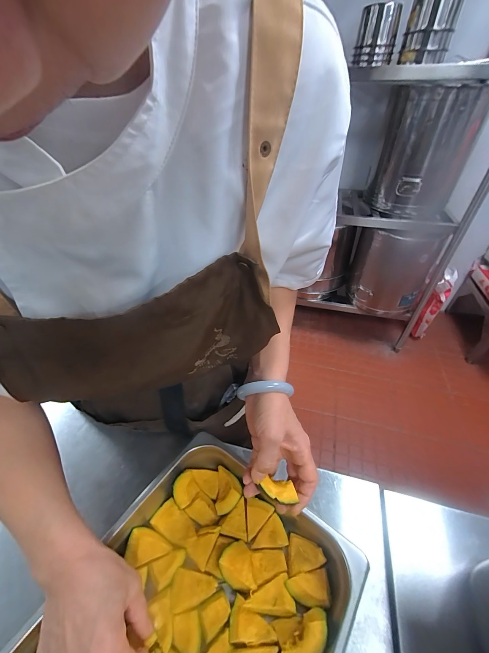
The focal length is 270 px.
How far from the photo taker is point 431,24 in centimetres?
93.9

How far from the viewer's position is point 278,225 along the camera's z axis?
230 mm

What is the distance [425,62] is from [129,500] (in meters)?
1.636

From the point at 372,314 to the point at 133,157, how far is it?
161.2cm

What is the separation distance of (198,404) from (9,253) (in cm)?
29.8

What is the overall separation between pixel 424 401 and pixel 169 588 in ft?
5.137

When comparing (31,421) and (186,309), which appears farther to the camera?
(31,421)

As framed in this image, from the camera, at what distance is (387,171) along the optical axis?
124.4cm

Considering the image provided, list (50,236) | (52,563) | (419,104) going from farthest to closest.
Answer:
(419,104), (52,563), (50,236)

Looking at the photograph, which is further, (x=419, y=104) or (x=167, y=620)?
(x=419, y=104)

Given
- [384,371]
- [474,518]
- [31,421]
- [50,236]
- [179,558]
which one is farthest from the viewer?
[384,371]

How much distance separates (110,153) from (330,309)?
1.703m

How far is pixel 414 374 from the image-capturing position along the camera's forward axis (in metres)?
1.582

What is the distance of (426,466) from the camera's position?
4.008 ft

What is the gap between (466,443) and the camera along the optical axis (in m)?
1.290

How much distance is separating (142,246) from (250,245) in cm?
8.1

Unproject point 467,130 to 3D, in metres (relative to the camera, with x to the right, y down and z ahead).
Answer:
(0.859, -0.755, 1.027)

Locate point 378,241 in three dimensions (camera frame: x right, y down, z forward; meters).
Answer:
(0.664, -0.422, 1.325)

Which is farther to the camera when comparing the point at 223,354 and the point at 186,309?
the point at 223,354

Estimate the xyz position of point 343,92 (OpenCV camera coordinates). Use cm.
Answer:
(6.8, -15.9, 18.2)

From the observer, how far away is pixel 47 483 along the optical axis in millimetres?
276

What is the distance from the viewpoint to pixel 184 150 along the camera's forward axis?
17.0 centimetres

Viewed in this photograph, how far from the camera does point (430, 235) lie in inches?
50.40
